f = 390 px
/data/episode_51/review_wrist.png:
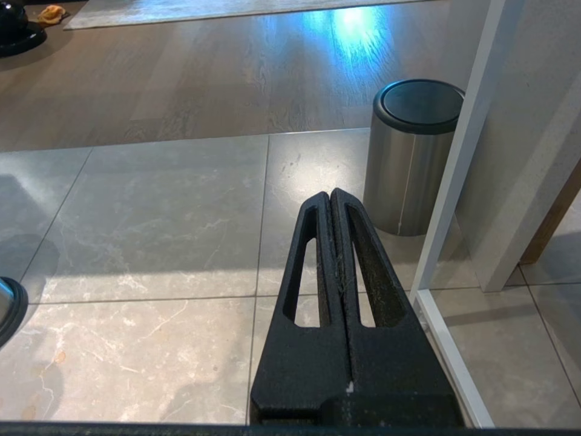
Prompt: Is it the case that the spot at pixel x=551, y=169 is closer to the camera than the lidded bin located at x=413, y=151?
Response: Yes.

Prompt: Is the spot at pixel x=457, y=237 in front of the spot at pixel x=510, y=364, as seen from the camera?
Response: No.

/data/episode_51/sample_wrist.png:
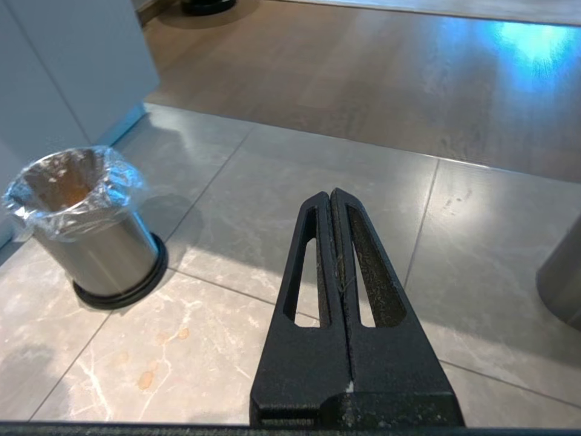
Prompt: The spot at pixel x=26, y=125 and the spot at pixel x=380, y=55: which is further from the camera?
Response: The spot at pixel x=380, y=55.

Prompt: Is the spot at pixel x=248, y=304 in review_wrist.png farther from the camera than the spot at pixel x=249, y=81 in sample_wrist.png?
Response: No.

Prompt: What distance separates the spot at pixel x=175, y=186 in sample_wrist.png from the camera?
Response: About 1.113 meters.

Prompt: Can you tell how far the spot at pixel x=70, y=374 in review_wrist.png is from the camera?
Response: About 0.785 meters.

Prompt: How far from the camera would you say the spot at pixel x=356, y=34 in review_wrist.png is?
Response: About 1.653 meters.

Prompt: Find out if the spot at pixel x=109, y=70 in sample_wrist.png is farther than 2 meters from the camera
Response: No.

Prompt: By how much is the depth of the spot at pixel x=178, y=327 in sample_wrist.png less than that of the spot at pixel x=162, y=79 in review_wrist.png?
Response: 0.702 meters.

